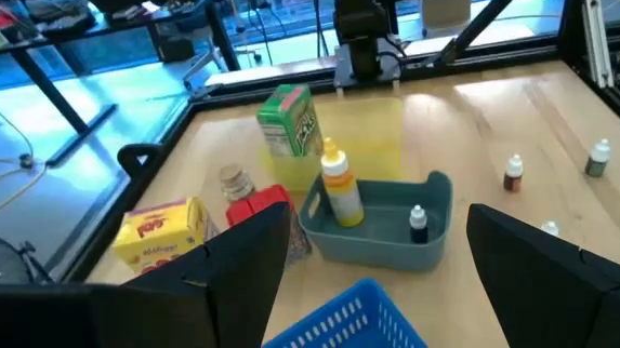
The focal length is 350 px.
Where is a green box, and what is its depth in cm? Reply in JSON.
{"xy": [290, 121], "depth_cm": 43.2}
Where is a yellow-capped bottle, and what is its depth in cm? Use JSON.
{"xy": [340, 187], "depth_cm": 38.0}
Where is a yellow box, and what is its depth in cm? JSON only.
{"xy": [159, 230], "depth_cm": 30.2}
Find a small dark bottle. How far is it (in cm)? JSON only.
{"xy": [418, 224], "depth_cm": 36.6}
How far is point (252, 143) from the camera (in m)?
0.607
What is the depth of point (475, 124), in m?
0.528
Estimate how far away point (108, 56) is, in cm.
355.4
